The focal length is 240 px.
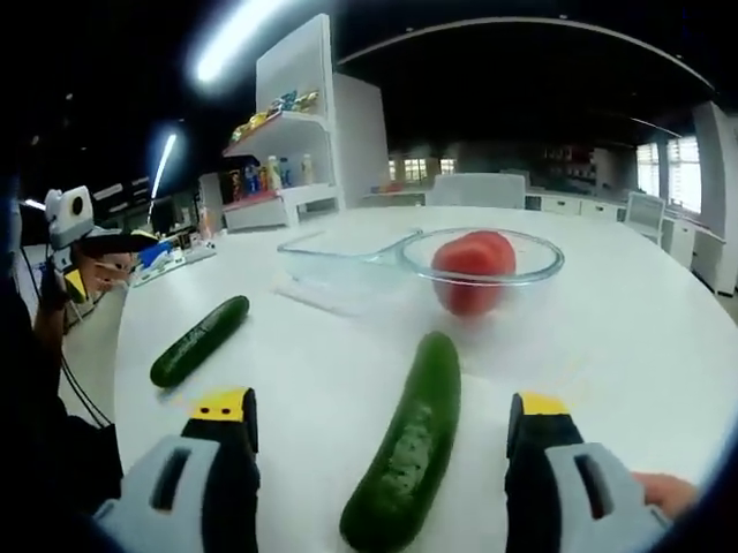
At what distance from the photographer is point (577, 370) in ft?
0.43

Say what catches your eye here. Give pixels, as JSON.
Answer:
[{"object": "round glass bowl", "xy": [541, 266]}, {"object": "empty rectangular glass container", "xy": [340, 277]}]

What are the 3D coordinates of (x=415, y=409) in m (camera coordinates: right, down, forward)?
(0.017, 0.065, 0.105)

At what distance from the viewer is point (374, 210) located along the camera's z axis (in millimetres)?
1144

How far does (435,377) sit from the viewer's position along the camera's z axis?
0.12 meters

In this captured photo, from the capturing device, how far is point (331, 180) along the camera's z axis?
1.20 m

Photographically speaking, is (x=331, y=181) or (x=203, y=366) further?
(x=331, y=181)

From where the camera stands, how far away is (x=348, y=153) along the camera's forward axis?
286.3 centimetres

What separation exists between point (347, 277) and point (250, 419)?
0.21 meters

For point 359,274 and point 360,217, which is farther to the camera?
point 360,217

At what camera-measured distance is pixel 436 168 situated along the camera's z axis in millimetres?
3601

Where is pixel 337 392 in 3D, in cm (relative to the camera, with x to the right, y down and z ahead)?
(-3.1, 8.1, 15.6)

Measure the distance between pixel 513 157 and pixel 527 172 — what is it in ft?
1.09

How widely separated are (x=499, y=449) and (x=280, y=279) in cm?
38.8

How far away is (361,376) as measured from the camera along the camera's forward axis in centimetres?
17.1

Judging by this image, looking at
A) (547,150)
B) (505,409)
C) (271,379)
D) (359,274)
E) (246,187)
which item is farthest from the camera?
(547,150)

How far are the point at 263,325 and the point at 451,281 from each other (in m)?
0.21

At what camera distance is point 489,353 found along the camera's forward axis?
0.571 feet
